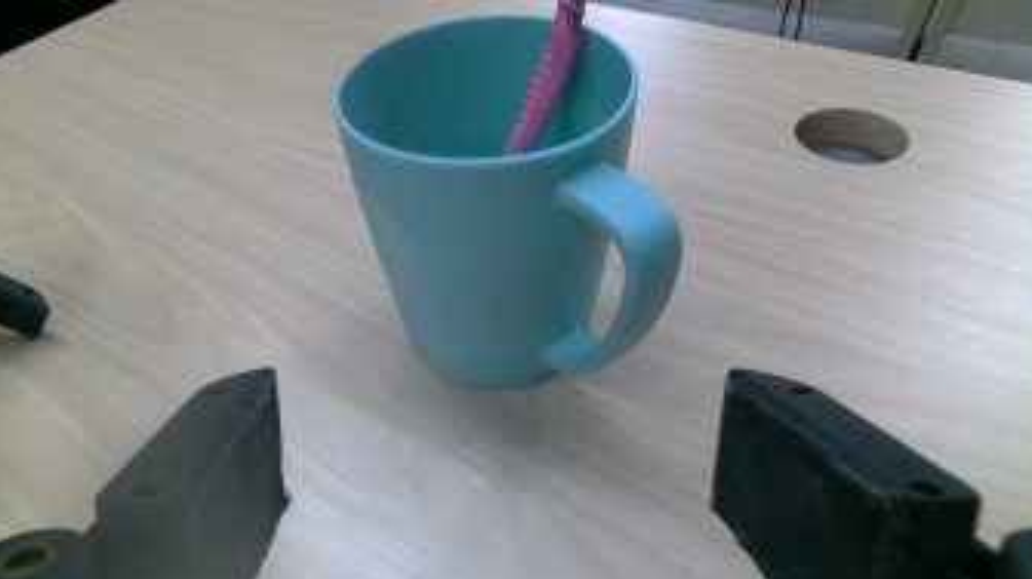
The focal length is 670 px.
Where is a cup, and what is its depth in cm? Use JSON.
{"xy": [488, 201], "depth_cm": 17.3}
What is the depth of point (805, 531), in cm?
8.0
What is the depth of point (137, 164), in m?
0.38
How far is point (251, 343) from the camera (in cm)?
27.6
